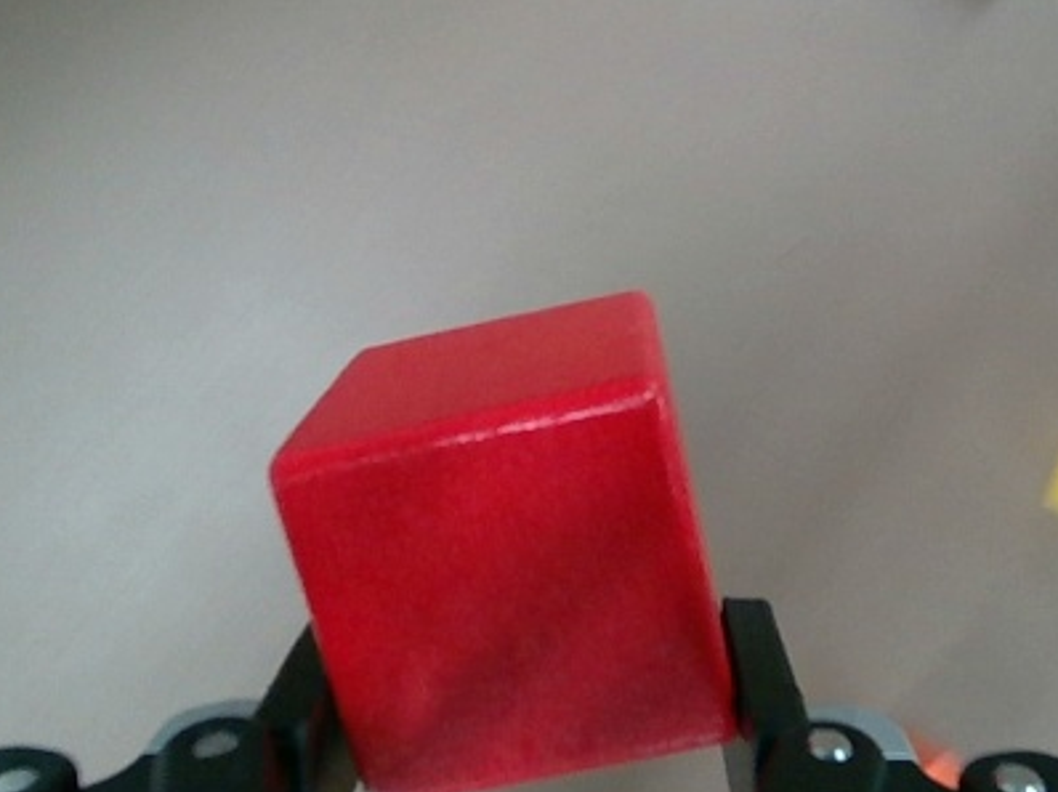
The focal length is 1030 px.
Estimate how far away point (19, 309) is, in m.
0.387
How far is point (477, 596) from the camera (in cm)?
12.2
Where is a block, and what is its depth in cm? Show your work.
Location: (482, 495)
Edge pixels: (306, 599), (692, 512)
Size in pixels = √((692 - 306)² + (599 - 512)²) = 396 px
True size ≈ 4.8 cm
Depth = focal length × true size / size in pixels = 1030 × 4.8 / 396 = 12.5 cm
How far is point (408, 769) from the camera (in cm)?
12.7
